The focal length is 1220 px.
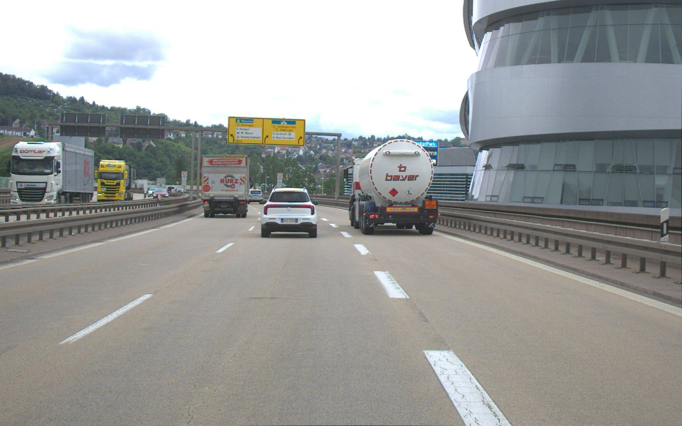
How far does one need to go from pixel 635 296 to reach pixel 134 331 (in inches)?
328

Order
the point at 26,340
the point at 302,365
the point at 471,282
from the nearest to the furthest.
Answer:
the point at 302,365, the point at 26,340, the point at 471,282

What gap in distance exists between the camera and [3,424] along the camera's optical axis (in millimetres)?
7835

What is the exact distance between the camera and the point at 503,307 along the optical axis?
16393 millimetres

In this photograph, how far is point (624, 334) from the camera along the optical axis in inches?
524

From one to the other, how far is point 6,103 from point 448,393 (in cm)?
1772

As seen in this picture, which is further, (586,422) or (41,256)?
(41,256)

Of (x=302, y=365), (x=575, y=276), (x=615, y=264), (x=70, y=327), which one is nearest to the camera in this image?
(x=302, y=365)

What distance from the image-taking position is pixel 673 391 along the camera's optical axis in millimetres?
9573

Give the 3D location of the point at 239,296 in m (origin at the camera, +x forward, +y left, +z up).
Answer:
(17.72, 1.45, -1.27)

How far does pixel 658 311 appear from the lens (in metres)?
16.0

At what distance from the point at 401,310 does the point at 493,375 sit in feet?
18.4

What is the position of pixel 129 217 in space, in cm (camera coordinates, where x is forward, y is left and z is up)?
(4584, 788, -34)

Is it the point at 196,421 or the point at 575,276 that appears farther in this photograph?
the point at 575,276

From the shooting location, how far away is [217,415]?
8.35 meters

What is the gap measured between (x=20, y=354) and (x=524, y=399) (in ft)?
15.9

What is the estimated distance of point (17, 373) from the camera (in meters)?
10.1

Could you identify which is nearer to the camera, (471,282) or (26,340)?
(26,340)

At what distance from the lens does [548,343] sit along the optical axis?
41.4ft

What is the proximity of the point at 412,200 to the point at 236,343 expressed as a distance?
2989 cm

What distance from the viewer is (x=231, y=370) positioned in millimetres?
10397

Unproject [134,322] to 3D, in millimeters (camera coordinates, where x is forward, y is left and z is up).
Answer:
(13956, 2347, -1301)

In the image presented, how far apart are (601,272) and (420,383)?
44.3ft
